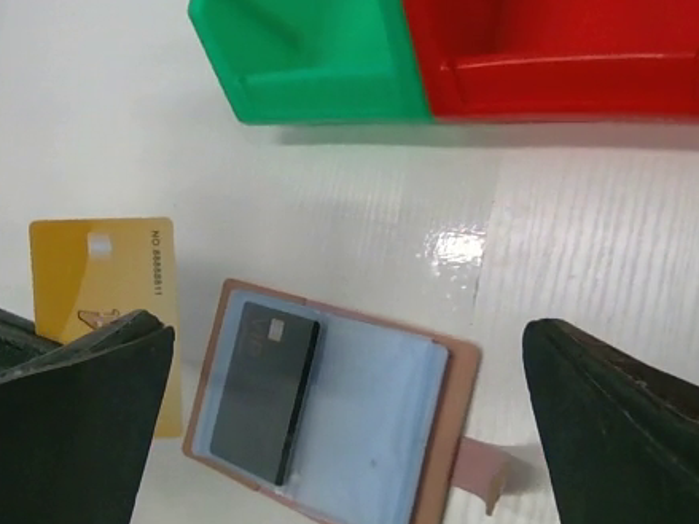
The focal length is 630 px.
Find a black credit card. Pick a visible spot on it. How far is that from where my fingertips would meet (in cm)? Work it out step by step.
Where the fingertips would meet: at (347, 339), depth: about 14.9 cm
Black credit card: at (274, 344), depth: about 32.9 cm
Forward = object depth - fingertip depth = 32.9 - 14.9 = 18.0 cm
Right of the fingertips: about -4.1 cm
Down from the fingertips: about 2.5 cm
Distance = sqrt(forward^2 + right^2 + down^2) = sqrt(18.0^2 + (-4.1)^2 + 2.5^2) = 18.6 cm
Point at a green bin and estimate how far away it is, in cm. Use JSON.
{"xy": [306, 43], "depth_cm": 35.2}
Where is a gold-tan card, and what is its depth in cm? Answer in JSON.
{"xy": [105, 269], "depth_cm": 23.0}
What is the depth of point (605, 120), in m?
0.26
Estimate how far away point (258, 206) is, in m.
0.36
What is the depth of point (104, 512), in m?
0.11
